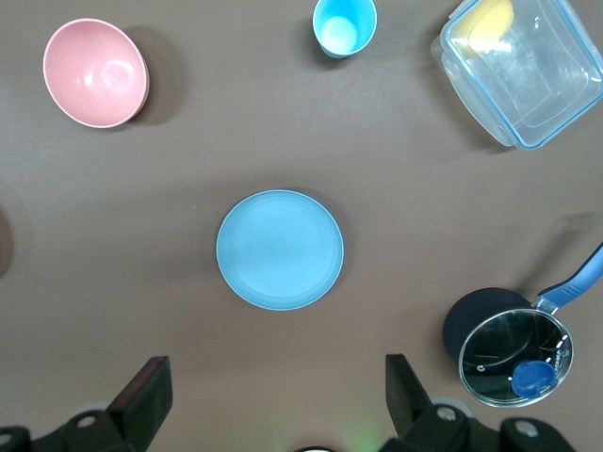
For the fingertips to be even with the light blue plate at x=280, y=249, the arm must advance 42.9 cm.
